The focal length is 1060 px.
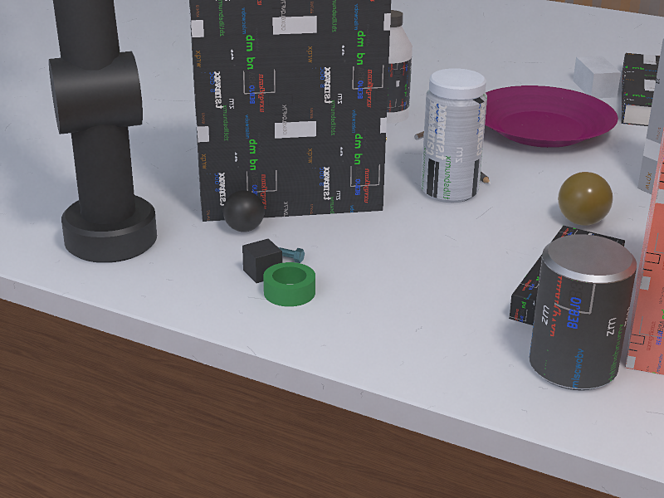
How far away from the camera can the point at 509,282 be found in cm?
101.4

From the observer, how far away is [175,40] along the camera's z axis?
1630 millimetres

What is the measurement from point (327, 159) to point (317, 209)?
59 millimetres

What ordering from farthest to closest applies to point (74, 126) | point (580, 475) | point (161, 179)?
1. point (161, 179)
2. point (74, 126)
3. point (580, 475)

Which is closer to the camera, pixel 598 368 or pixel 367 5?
pixel 598 368

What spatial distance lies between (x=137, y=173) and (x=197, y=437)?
70.1 centimetres

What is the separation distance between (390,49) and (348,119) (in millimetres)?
258

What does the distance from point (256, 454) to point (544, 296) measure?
3.282ft

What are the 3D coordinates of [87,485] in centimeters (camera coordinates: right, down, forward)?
(-38.9, 37.7, 168.2)

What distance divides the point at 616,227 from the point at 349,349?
14.33 inches

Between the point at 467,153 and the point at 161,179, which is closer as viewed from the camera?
the point at 467,153

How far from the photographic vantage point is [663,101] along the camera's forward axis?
1.13 metres

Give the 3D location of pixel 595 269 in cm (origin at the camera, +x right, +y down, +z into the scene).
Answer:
(20.5, 1.6, 82.1)

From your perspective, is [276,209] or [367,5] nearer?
[367,5]

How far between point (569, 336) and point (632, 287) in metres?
0.06

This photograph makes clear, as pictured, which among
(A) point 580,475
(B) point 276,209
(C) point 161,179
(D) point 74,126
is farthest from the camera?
(C) point 161,179

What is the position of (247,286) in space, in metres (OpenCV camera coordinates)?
(-0.080, 0.036, 1.003)

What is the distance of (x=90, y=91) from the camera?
0.96 meters

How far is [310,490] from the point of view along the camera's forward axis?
5.508 feet

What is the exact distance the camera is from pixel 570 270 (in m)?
0.82

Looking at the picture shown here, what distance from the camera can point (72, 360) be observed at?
1.98 meters

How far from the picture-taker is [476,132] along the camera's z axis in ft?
3.68

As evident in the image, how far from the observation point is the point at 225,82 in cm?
104.3
